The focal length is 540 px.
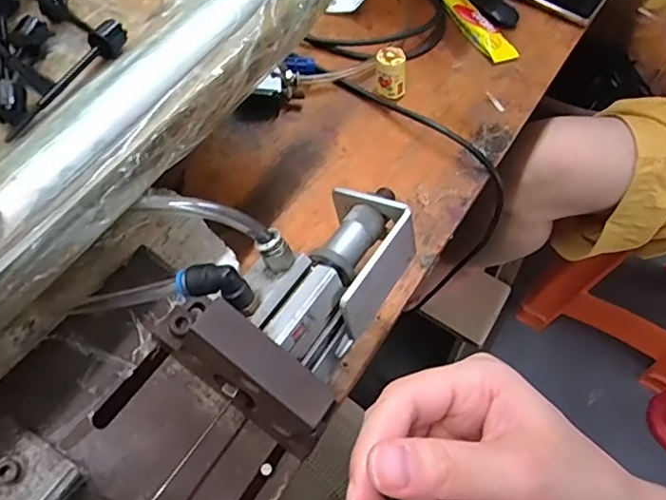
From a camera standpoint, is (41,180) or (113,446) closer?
(41,180)

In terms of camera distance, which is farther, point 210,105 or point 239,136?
point 239,136

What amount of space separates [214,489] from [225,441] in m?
0.023

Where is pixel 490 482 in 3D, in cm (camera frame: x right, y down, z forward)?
(5.3, 7.8, 18.4)

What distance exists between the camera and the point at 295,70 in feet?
1.555

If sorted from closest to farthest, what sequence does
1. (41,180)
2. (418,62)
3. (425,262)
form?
(41,180) → (425,262) → (418,62)

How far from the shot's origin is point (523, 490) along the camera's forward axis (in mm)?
186

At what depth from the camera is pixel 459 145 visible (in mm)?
460

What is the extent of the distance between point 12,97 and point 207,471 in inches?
8.06

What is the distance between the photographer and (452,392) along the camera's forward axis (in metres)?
0.209

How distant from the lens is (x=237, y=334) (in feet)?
0.788

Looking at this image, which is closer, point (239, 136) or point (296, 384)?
point (296, 384)

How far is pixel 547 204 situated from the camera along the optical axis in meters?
0.653

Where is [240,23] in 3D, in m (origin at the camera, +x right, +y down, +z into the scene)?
(-0.052, -0.127, 0.298)

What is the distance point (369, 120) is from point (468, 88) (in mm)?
112

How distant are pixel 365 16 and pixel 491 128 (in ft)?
0.609

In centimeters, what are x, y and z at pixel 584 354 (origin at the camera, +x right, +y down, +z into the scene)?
(54.1, 22.3, 118.1)

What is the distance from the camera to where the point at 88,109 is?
0.244m

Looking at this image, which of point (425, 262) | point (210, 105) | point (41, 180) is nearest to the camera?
point (41, 180)

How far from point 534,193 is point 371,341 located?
0.378m

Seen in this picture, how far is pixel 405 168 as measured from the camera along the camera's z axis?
1.458ft

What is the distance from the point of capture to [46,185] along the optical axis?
0.222 m

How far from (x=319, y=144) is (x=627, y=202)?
1.339 ft
